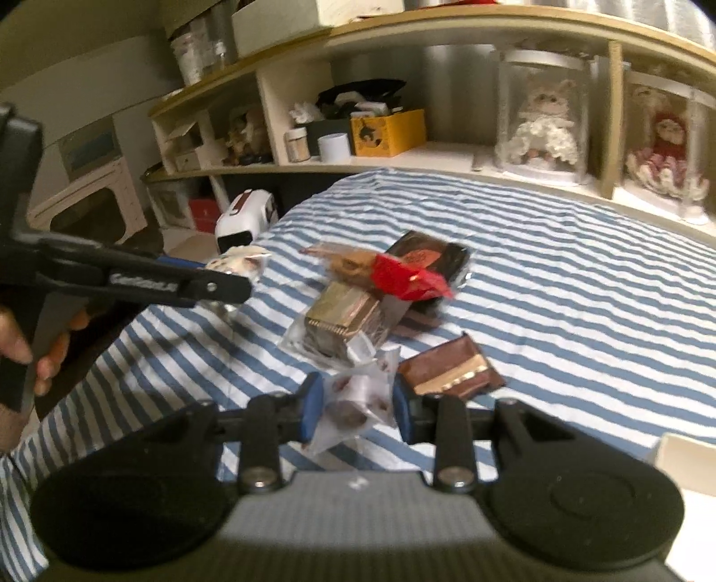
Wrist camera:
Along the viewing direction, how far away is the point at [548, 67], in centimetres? 35.5 centimetres
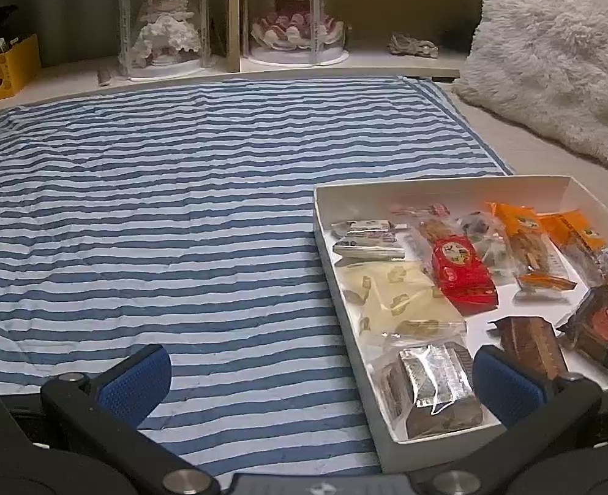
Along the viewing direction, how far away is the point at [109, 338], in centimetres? 33.6 centimetres
